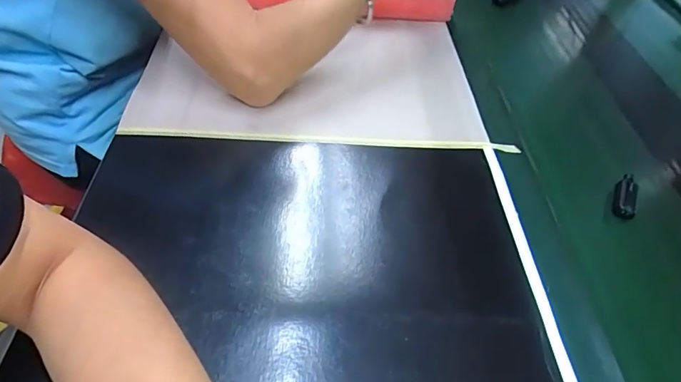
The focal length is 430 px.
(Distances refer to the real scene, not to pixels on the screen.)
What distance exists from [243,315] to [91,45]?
420 mm

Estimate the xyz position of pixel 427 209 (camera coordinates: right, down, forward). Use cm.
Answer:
(7.7, 1.7, 38.1)

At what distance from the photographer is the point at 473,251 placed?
34.9 centimetres

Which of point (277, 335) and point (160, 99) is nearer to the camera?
point (277, 335)

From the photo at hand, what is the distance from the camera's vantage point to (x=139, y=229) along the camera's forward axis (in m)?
0.346

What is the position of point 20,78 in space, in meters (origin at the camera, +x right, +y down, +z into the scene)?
(-0.391, -0.138, 0.530)

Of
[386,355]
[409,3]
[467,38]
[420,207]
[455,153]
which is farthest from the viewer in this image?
[467,38]

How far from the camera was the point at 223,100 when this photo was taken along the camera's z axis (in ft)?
1.520

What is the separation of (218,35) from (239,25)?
0.069ft

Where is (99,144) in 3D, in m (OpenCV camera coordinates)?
(-0.333, -0.065, 0.600)

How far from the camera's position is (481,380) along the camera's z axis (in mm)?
290

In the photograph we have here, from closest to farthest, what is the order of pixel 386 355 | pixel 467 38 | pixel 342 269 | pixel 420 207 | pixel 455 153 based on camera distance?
pixel 386 355 < pixel 342 269 < pixel 420 207 < pixel 455 153 < pixel 467 38

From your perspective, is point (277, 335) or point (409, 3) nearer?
point (277, 335)

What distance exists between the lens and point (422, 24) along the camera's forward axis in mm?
618

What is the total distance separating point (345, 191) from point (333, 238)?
0.053 meters

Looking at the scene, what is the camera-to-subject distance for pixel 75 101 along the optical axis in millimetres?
563

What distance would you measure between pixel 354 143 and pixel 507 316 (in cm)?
21.4

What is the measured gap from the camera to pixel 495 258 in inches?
13.55

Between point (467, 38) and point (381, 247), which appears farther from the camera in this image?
point (467, 38)

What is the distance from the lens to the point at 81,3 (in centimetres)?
49.1

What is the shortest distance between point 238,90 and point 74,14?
9.21 inches

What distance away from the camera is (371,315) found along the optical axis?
312 millimetres

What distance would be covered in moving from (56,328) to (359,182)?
254 millimetres
